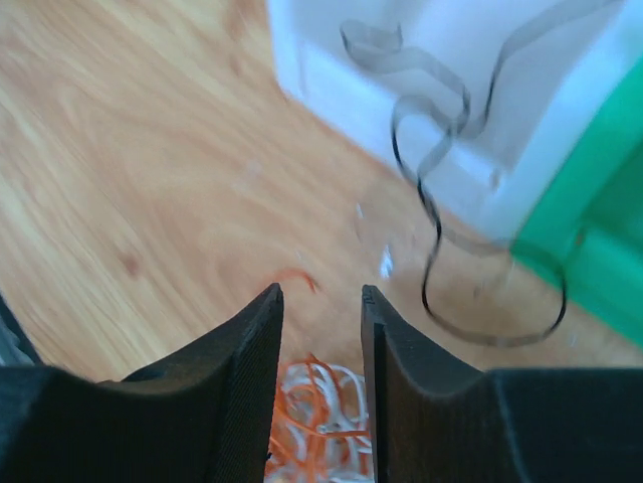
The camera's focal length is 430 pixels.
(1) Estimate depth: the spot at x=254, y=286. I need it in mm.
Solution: Relative to the camera, the spot at x=254, y=286 sits at a depth of 235 millimetres.
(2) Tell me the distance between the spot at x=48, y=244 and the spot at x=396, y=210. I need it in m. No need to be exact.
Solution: The actual distance between the spot at x=48, y=244 and the spot at x=396, y=210 is close to 0.27 metres.
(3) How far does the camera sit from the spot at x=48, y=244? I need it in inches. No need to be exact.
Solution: Measured from the camera, the spot at x=48, y=244 is 13 inches away.
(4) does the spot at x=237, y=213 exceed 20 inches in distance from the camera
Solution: no
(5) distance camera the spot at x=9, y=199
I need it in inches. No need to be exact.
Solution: The camera is separated from the spot at x=9, y=199 by 14 inches.
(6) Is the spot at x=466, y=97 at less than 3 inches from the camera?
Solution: no
